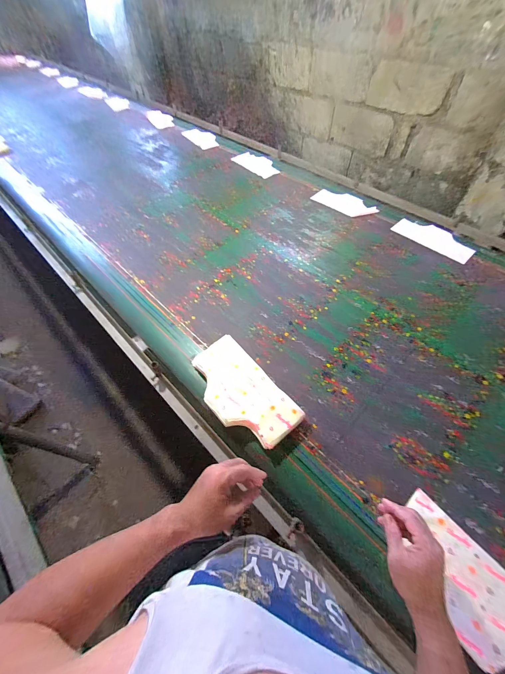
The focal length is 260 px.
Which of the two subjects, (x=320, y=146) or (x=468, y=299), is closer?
(x=468, y=299)

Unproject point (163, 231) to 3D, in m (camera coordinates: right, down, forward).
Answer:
(-0.376, -0.444, 1.096)

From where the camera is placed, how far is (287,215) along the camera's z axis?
1.152 metres

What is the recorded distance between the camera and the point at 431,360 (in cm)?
75.2

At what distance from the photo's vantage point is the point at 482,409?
668mm

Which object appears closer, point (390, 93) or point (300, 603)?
point (300, 603)

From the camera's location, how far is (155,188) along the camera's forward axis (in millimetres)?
1294

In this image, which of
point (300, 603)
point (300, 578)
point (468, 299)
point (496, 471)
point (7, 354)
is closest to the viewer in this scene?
point (300, 603)

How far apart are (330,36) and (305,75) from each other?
0.206 meters

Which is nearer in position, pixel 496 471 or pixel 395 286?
pixel 496 471

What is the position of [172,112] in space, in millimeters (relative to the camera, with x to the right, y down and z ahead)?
(-554, -1548, 1798)

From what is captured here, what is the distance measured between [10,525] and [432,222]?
5.515 feet

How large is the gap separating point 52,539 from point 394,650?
1.444 meters

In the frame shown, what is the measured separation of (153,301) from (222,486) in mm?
669

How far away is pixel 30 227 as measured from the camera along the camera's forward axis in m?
1.130

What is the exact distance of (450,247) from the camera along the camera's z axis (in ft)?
3.385

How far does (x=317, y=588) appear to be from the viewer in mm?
366

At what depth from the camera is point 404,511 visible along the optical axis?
1.446 ft

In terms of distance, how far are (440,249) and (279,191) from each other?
29.74 inches

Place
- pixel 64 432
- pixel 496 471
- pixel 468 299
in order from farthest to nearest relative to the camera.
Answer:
pixel 64 432, pixel 468 299, pixel 496 471

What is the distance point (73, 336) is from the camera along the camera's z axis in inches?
69.76

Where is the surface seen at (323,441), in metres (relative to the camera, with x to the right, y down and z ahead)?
(0.174, 0.254, 0.637)

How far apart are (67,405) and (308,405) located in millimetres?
1597
